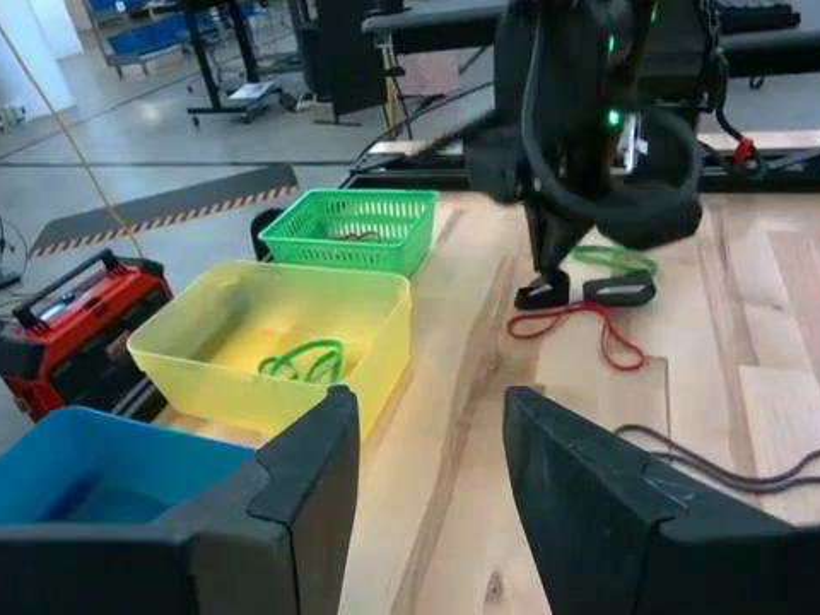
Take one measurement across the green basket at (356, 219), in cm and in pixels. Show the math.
True span ~ 15.6 cm
Edges: (277, 218), (430, 235)
Span in pixels = sqrt((430 - 277)**2 + (235 - 218)**2) = 154 px
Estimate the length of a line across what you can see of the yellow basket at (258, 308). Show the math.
True span ~ 20.3 cm
Edges: (128, 341), (406, 359)
Span in pixels = sqrt((406 - 128)**2 + (359 - 341)**2) = 279 px
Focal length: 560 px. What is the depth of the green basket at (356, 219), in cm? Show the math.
Depth = focal length * true span / span in pixels = 560 * 15.6 / 154 = 56.7 cm
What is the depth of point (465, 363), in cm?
42.2
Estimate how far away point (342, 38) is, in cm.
344.6
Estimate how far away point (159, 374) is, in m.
0.392
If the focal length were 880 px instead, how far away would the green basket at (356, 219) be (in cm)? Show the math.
Depth = focal length * true span / span in pixels = 880 * 15.6 / 154 = 89.1 cm
